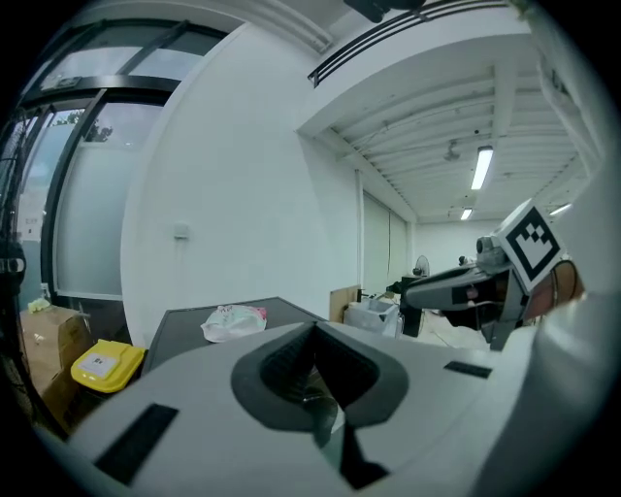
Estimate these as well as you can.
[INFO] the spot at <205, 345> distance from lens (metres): 0.33
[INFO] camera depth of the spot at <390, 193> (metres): 2.74
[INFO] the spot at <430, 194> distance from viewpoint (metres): 2.89
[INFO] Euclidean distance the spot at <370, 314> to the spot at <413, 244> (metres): 4.26
